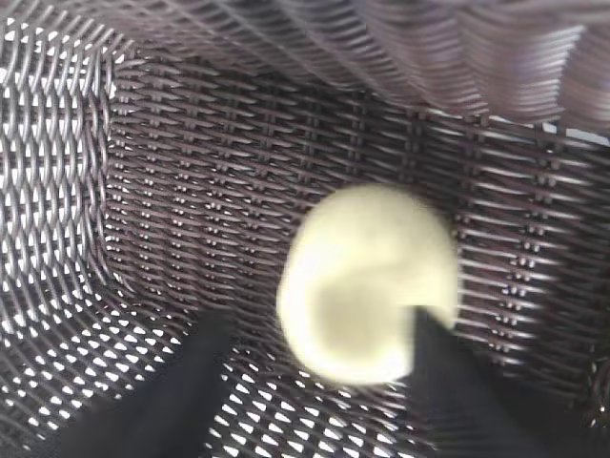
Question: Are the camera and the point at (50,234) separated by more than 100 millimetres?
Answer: yes

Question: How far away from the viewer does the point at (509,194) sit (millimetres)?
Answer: About 164 millimetres from the camera.

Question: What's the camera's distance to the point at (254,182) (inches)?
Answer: 8 inches.

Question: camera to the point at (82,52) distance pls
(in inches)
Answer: The depth is 8 inches.

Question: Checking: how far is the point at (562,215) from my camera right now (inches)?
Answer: Maybe 6 inches.

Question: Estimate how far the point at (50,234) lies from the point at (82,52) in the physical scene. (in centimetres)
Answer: About 8 centimetres, straight-line.

